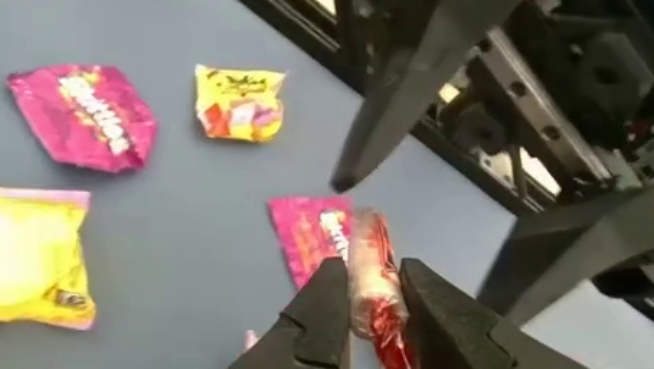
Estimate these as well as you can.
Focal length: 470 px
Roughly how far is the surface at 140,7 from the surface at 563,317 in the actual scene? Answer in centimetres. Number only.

46.6

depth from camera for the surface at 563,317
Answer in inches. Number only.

17.6

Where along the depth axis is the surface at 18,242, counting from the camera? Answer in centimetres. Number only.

19.5

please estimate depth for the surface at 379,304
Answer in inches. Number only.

3.4

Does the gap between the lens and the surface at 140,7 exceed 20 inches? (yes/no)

no

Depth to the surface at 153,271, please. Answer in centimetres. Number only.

24.2

